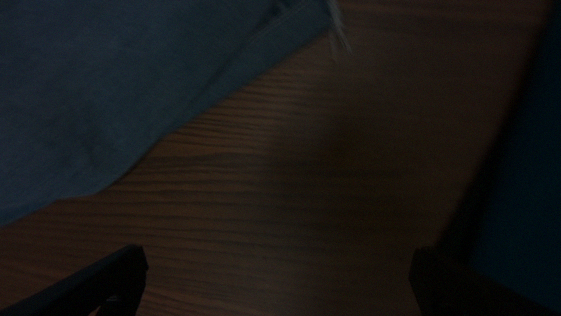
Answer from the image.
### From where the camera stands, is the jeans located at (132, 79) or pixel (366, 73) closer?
pixel (366, 73)

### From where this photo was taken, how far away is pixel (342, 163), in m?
0.183 m

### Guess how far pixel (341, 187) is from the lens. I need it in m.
0.186 m

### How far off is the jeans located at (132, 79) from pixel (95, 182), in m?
0.087 m

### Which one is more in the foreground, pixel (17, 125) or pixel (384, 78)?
pixel (384, 78)

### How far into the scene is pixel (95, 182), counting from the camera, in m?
0.221 m

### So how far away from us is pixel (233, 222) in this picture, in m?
0.205 m

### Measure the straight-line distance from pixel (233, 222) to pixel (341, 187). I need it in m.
0.081 m

